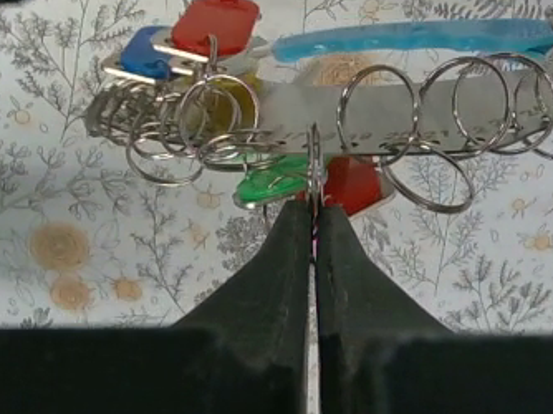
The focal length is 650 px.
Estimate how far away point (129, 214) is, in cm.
42.8
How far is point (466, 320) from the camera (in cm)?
50.4
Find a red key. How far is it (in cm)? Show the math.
Pixel: (226, 17)
Edges: (174, 25), (254, 25)
Apparent span = 254 − 174 = 80 px
Actual span ≈ 2.4 cm
Distance from the camera = focal length × actual span ÷ apparent span = 650 × 2.4 ÷ 80 = 19.5 cm
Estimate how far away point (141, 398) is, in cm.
3.2
